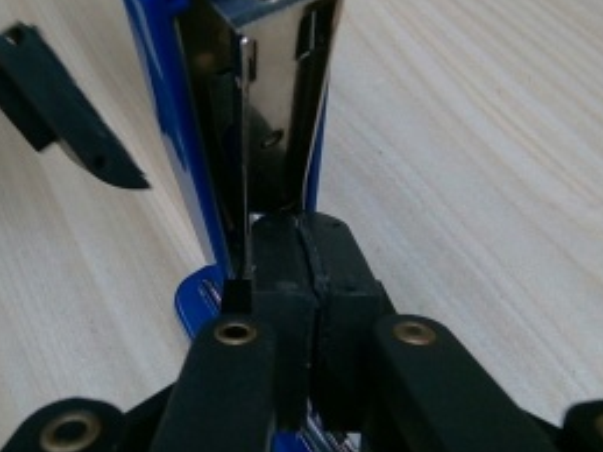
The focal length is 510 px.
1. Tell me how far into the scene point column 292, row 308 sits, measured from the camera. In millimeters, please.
78
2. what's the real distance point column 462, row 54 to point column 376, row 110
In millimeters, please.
45
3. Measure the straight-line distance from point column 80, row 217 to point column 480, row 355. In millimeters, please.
149
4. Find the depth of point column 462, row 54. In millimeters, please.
215
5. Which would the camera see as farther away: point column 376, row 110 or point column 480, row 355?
point column 376, row 110
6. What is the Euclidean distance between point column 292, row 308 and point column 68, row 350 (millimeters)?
122
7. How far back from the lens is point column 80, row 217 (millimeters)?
186
